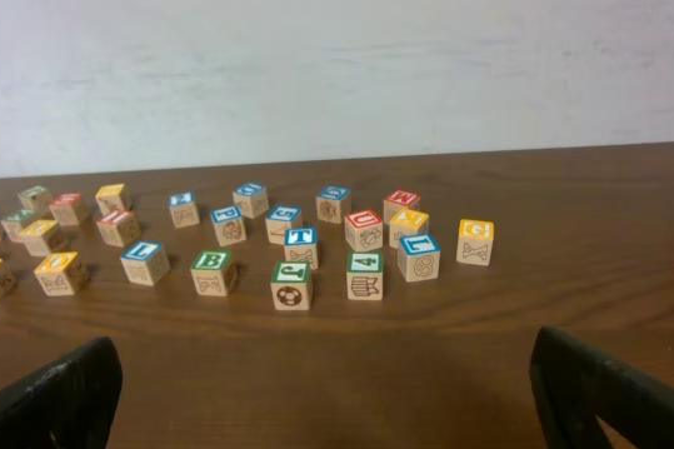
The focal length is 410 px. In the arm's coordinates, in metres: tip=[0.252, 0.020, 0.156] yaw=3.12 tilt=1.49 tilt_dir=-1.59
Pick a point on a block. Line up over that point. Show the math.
Block: pixel (291, 285)
Going straight down, the gripper lands: below the image
Offset right in the image ≈ -0.034 m
Offset up in the image ≈ 0.201 m
Image right, in the arm's axes = (cos(yaw), sin(yaw)) = (cos(3.12), sin(3.12)) = (-1.000, 0.022)
Image up, in the arm's axes = (-sin(yaw), cos(yaw)) = (-0.022, -1.000)
Move = offset right · image right + offset up · image up = -0.034 · (-1.000, 0.022) + 0.201 · (-0.022, -1.000) = (0.030, -0.202) m
Goal = tip + move = (0.252, 0.020) + (0.030, -0.202) = (0.282, -0.182) m
Length of the move = √(0.030² + (-0.202)²) = 0.204 m
Lined up before moving (within 0.02 m)? 0.204 ≥ 0.02, so no
